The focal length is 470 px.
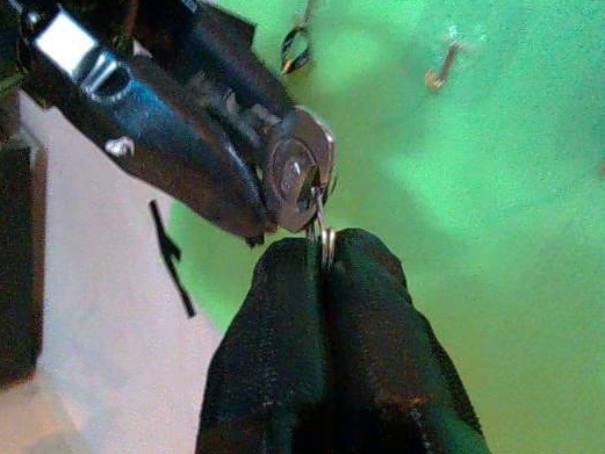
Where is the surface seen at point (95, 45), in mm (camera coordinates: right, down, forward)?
(-43, -38, 93)

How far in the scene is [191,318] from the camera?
0.460 metres

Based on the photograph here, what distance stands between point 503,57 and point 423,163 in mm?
65

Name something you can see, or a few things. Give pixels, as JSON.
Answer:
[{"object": "key ring", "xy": [322, 233]}]

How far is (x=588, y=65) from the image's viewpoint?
19.8cm

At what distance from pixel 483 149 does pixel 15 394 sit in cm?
96.8

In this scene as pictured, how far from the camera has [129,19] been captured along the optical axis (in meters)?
0.121

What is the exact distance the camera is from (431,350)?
0.219 ft

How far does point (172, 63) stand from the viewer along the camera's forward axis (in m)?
0.116

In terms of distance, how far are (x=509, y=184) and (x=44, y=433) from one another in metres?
0.928

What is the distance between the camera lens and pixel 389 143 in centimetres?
26.7

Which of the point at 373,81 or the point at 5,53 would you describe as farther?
the point at 373,81

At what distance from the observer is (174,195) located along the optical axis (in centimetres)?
10.4

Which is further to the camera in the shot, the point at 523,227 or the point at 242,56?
the point at 523,227

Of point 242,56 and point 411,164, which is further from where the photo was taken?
point 411,164

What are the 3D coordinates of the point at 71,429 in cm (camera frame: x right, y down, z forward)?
(-41.5, 36.2, 83.1)

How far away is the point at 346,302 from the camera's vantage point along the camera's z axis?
0.075 metres

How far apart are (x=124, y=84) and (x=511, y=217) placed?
20.0cm
